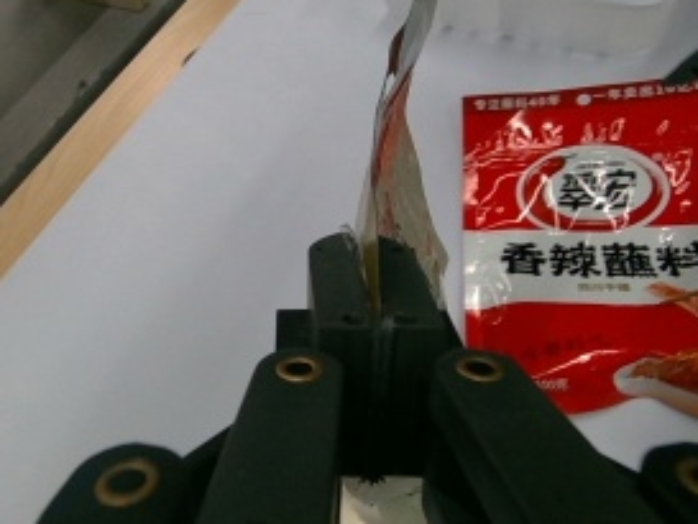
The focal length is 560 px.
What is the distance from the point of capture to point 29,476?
33.3cm

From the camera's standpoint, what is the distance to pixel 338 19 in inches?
19.65

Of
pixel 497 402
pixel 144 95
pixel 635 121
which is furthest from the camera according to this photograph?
pixel 144 95

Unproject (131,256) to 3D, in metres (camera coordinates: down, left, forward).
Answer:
(-0.004, 0.164, 0.405)

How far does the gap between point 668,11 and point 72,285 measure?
467 mm

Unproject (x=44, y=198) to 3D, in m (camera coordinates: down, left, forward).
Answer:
(-0.057, 0.274, 0.474)

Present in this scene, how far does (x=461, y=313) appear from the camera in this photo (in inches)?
13.44

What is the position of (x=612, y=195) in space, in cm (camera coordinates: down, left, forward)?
(-4.2, -16.2, 35.9)

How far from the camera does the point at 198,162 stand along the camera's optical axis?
441 millimetres

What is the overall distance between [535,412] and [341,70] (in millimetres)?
439

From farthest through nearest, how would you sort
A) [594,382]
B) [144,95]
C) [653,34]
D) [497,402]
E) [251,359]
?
[144,95]
[653,34]
[251,359]
[594,382]
[497,402]

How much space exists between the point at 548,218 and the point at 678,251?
0.07 meters

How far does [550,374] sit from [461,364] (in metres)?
0.24

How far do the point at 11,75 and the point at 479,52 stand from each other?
5.355ft

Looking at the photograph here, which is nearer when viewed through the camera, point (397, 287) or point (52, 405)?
point (397, 287)

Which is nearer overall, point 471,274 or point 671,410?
point 671,410

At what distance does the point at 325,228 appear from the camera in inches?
15.34

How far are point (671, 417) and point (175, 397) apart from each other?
27.8cm

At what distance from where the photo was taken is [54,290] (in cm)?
40.1

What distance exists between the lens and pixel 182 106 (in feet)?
1.56

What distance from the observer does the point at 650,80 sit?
376 millimetres

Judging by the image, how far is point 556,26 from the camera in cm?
42.4

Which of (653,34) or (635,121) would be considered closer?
(635,121)
